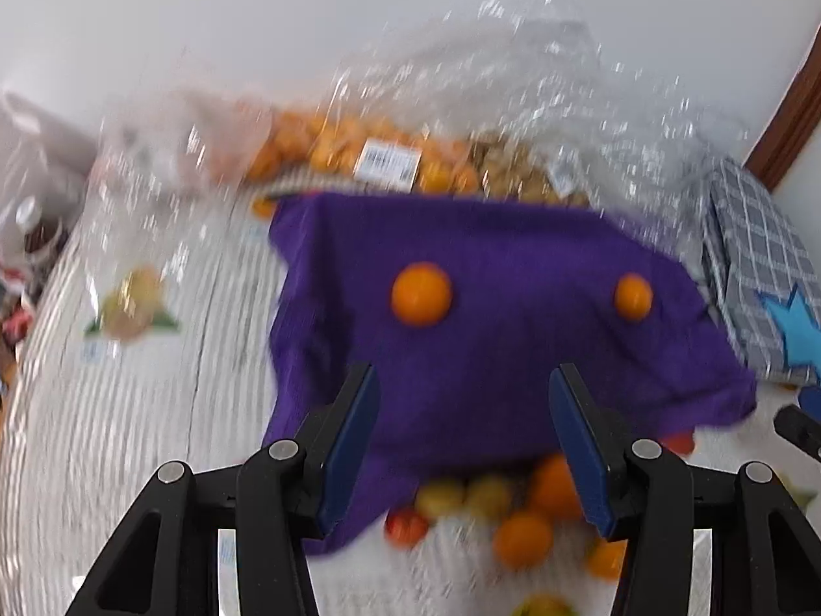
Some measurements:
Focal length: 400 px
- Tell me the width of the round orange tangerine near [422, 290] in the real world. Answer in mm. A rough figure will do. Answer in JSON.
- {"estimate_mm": 41}
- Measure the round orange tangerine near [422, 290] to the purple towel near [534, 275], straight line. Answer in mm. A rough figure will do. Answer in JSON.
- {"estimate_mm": 113}
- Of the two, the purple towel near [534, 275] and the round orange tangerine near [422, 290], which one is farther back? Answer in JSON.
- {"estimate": "purple towel"}
